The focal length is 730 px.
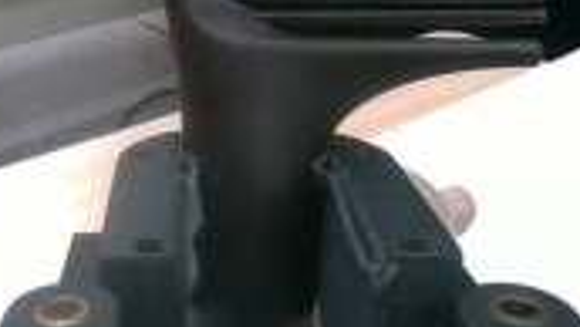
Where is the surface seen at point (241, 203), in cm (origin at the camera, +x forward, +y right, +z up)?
(9.3, -0.6, -0.5)

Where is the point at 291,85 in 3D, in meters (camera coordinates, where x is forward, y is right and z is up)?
(0.090, 0.000, 0.009)

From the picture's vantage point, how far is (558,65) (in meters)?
0.463

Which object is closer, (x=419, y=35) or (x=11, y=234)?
(x=419, y=35)

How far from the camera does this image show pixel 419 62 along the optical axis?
9.5 centimetres

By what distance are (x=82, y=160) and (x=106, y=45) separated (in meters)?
1.793

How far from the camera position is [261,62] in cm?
8.8

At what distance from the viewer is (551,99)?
41.8 centimetres

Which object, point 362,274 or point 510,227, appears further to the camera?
point 510,227

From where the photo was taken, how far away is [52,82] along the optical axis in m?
1.837

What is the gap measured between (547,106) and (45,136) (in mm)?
1396

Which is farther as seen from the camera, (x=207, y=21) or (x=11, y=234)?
(x=11, y=234)

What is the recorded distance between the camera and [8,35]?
55.31 inches

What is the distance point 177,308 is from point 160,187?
0.018 metres

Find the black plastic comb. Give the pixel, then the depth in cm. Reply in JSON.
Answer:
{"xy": [308, 1], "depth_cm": 9.1}

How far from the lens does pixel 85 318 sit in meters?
0.068

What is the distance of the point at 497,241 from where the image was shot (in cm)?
29.8

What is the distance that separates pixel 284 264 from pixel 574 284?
0.213m
